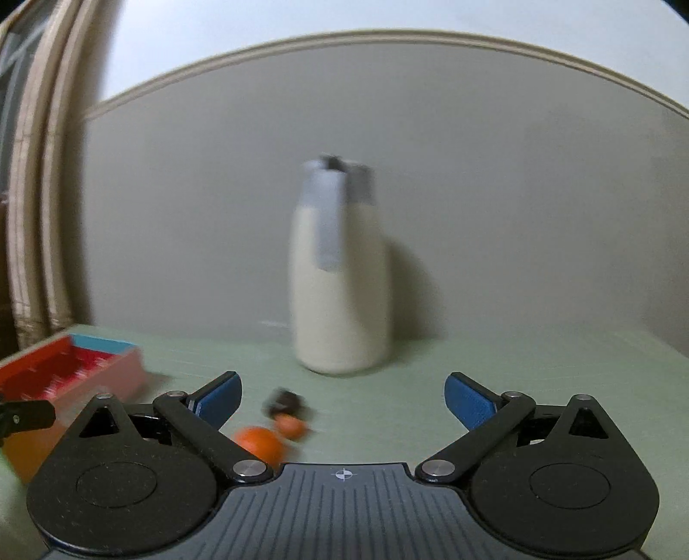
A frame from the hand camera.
Query: I'd like the distance from the camera to the box located at (103, 375). (Unit: mm) A rough figure will do. Leave out the unit.
Result: 277
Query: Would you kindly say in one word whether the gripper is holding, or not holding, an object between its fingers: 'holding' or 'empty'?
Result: Empty
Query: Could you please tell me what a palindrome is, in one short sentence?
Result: A palindrome is a word or phrase that reads the same forwards and backwards.
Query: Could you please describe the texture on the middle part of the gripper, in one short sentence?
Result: The grey middle part of the gripper has fine parallel ridges running along it.
Query: What is the depth value of the dark fruit located at (287, 403)? (Unit: mm) A rough figure will do. Leave out the unit.
Result: 291
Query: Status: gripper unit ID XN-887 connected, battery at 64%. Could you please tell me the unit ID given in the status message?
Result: XN-887
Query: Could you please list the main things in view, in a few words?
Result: A pale jug-like container, an open box, small round items, gripper
